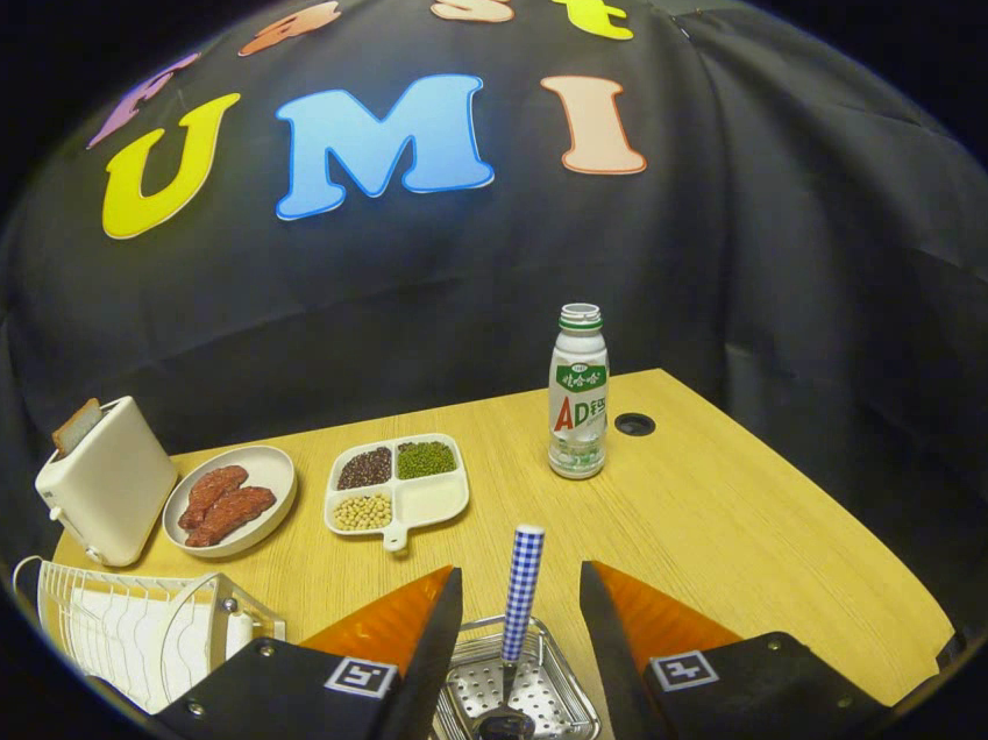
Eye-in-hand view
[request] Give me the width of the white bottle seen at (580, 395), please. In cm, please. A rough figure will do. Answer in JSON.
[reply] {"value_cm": 5}
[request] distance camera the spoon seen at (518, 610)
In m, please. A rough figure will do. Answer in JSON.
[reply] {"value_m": 0.13}
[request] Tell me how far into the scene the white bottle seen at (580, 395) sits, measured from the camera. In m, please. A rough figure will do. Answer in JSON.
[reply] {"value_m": 0.32}
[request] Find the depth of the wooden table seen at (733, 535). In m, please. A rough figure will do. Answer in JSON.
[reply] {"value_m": 0.28}
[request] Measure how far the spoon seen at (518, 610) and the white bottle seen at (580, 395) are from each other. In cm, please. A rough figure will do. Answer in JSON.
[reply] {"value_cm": 22}
